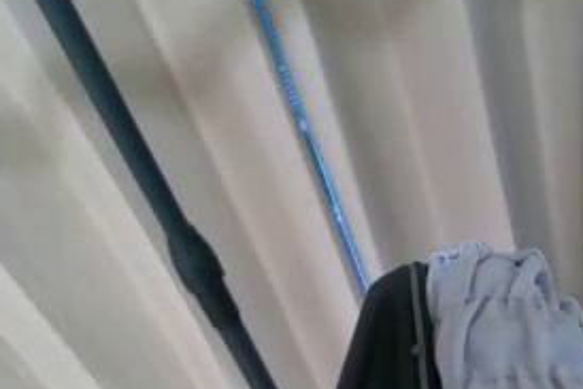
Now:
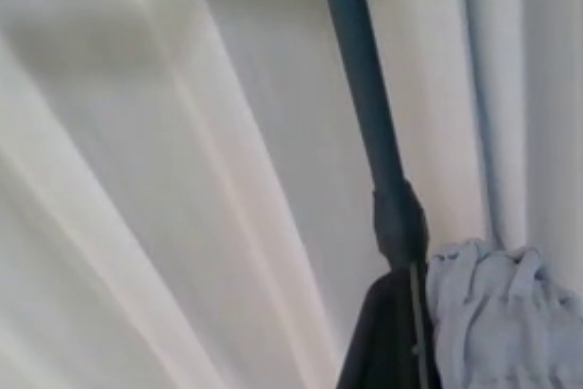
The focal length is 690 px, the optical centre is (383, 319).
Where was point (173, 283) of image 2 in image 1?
[77, 349]
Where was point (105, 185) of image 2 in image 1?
[3, 262]
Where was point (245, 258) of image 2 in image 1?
[148, 324]
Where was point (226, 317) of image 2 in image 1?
[135, 381]
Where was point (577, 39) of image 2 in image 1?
[391, 110]
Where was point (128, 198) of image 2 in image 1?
[26, 272]
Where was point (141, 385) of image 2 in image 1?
out of view
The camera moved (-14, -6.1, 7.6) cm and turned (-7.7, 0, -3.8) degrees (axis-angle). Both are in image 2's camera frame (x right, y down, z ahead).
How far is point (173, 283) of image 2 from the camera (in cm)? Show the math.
In image 1: (77, 349)
Lens distortion: small
Corrected for the turn = (77, 349) rotated by (7.7, 0, 3.8) degrees = (77, 236)
Shift in x = 77 − 173 = -96 px
Pixels from centre = 77 − 383 = -306 px
Depth = (focal length × move right − pixels from centre × move ahead) / shift = (690 × (-14) − (-306) × 7.6) / (-96) = (-9660 − (-2325.6)) / (-96) = -7334.4 / (-96) = 76.4 cm
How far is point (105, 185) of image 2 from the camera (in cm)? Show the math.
In image 1: (3, 262)
Lens distortion: small
Corrected for the turn = (3, 262) rotated by (7.7, 0, 3.8) degrees = (2, 141)
Shift in x = 2 − 105 = -103 px
Pixels from centre = 2 − 383 = -381 px
Depth = (focal length × move right − pixels from centre × move ahead) / shift = (690 × (-14) − (-381) × 7.6) / (-103) = (-9660 − (-2895.6)) / (-103) = -6764.4 / (-103) = 65.7 cm
